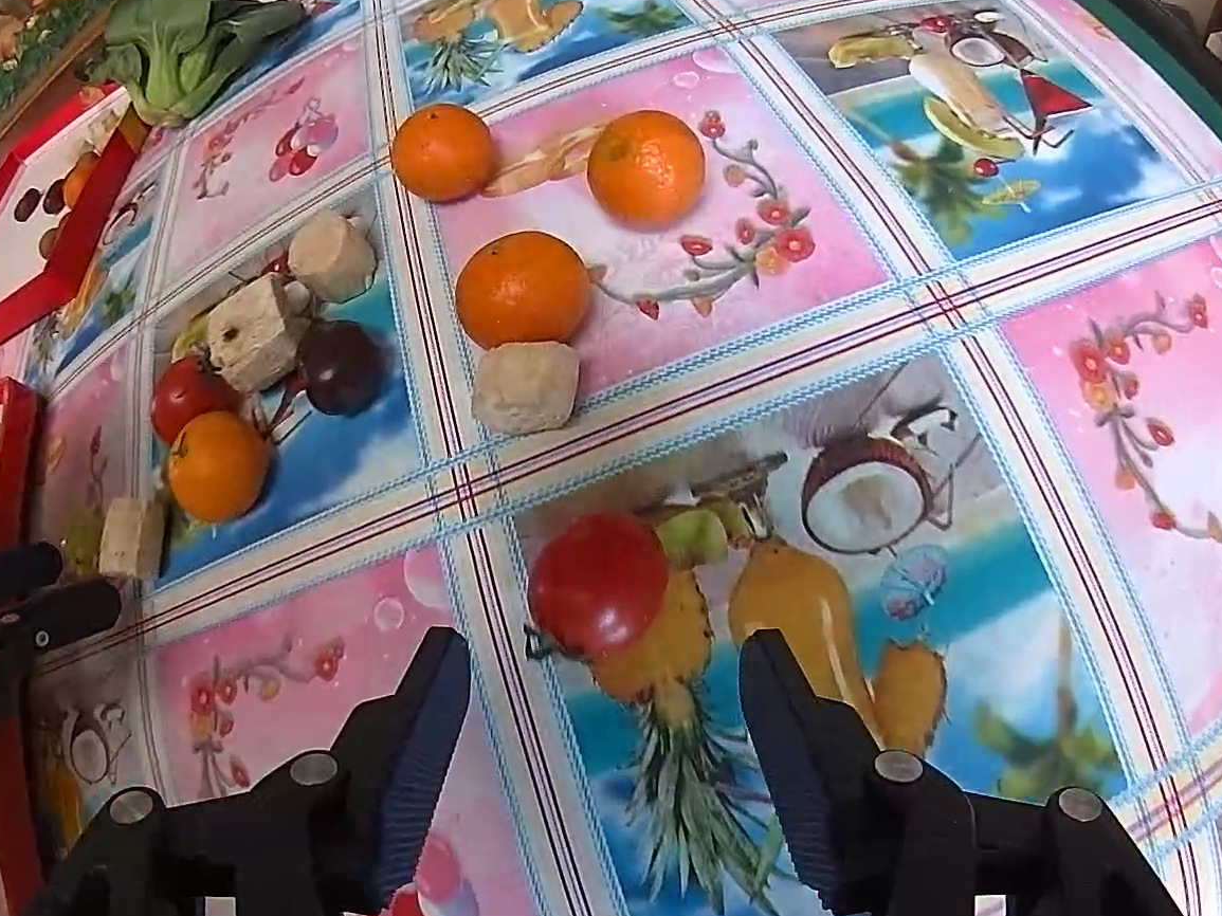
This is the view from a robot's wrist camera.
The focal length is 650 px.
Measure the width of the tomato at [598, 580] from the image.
Around 0.032 m, I'd say.

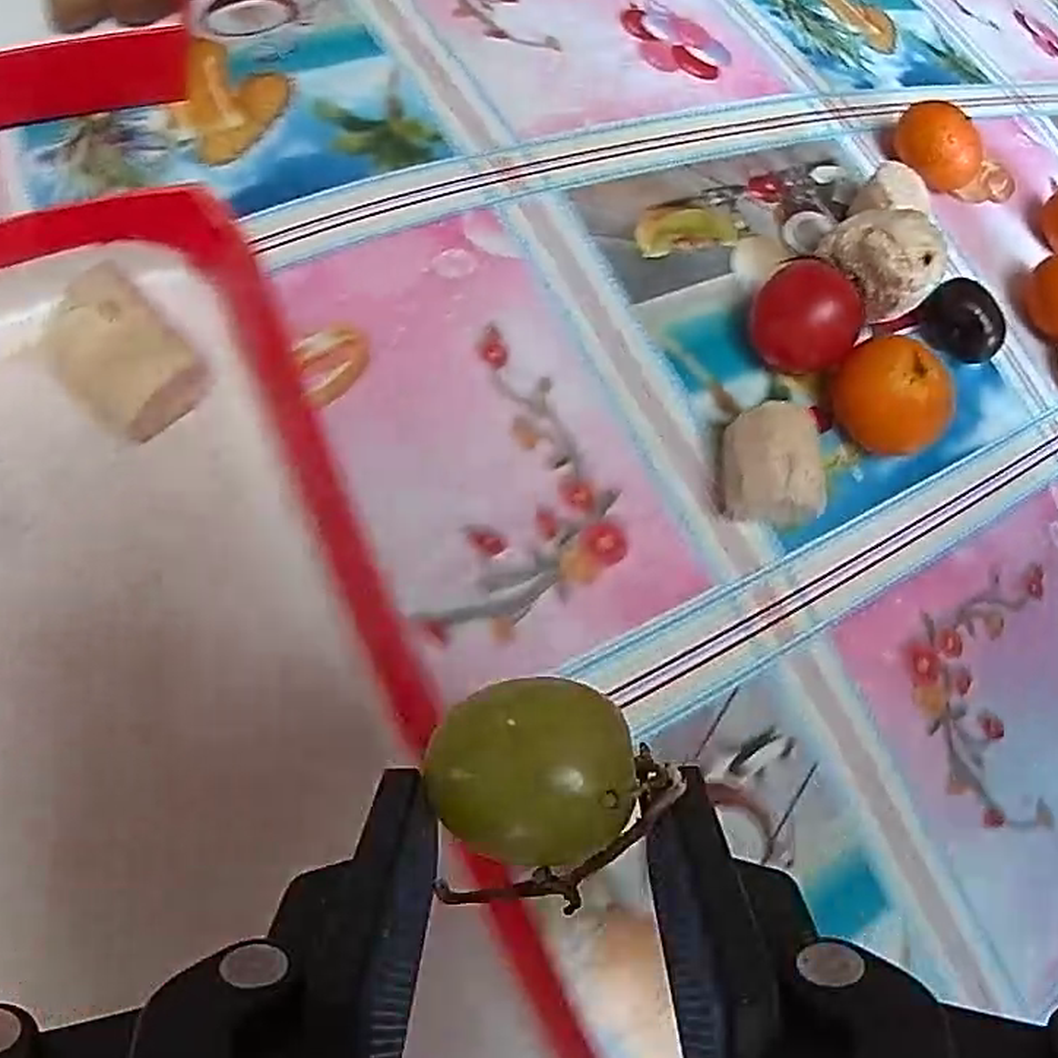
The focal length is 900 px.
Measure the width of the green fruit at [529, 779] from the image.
Around 0.027 m, I'd say.

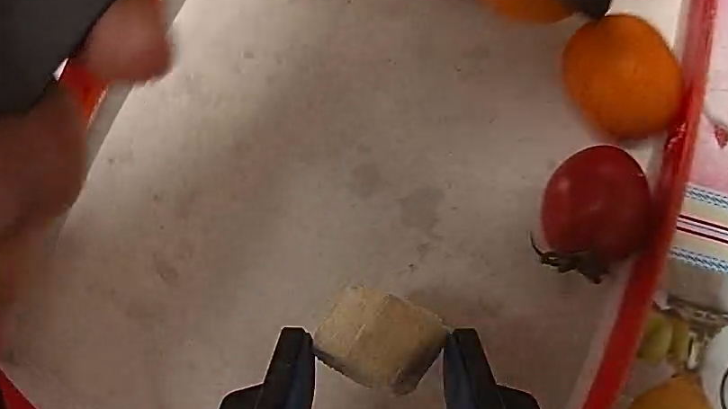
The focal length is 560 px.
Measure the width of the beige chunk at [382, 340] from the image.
Around 0.024 m, I'd say.

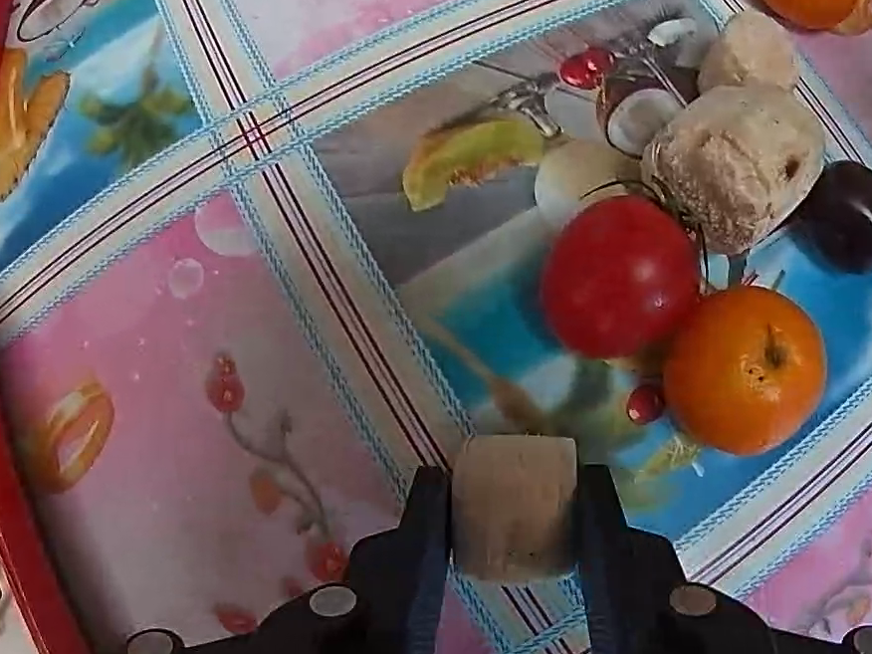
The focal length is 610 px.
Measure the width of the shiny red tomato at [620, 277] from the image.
Around 0.033 m, I'd say.

